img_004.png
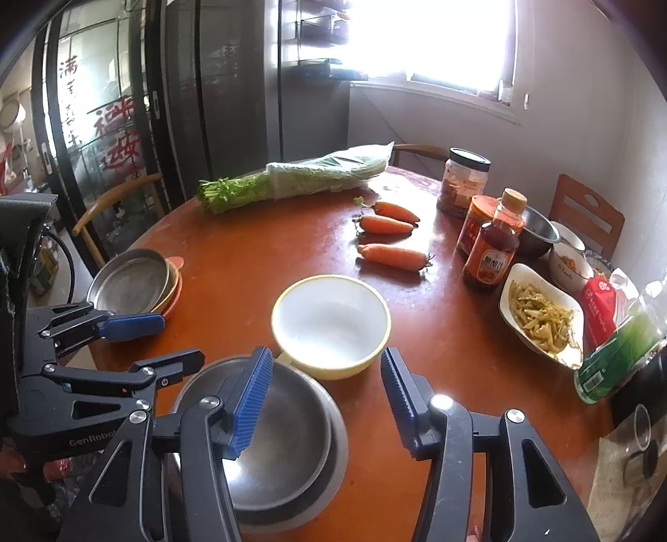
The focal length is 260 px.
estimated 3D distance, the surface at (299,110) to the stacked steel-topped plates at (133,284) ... 999 millimeters
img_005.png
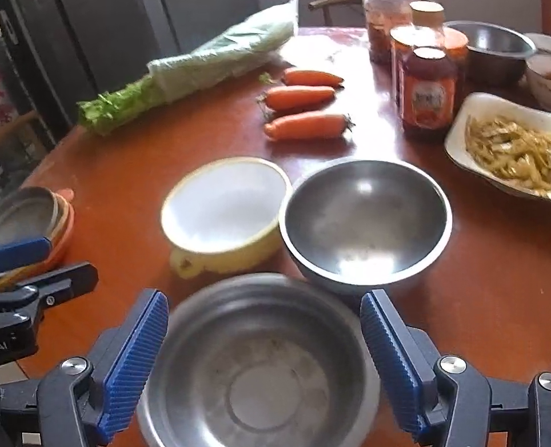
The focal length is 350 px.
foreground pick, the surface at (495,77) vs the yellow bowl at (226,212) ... The yellow bowl at (226,212)
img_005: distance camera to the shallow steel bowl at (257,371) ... 233 millimeters
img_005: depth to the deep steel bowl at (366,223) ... 265 millimeters
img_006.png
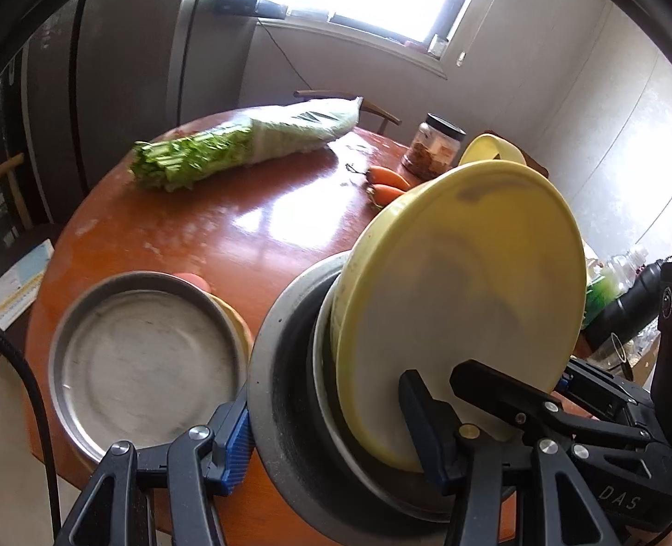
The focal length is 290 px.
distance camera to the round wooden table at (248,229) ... 310 millimeters
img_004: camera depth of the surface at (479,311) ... 310 millimeters
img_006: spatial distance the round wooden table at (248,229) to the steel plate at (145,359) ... 190 millimeters
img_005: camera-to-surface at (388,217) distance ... 257 millimeters
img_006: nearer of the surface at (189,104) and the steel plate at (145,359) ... The steel plate at (145,359)
